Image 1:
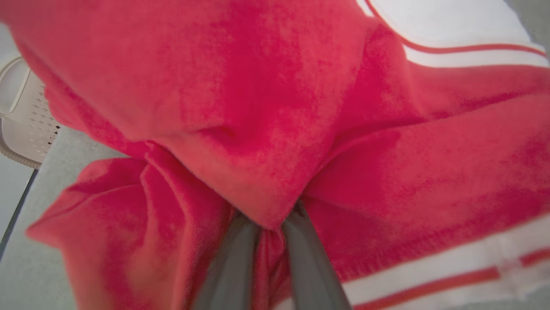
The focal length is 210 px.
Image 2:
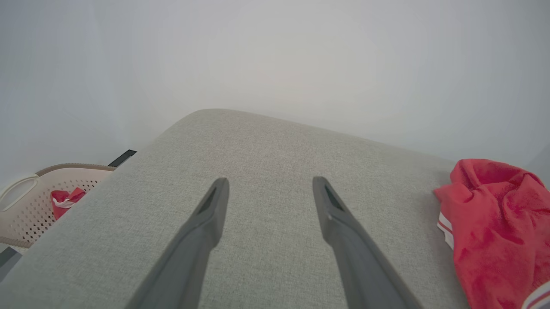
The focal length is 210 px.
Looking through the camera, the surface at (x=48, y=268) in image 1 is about 10.9 cm away.
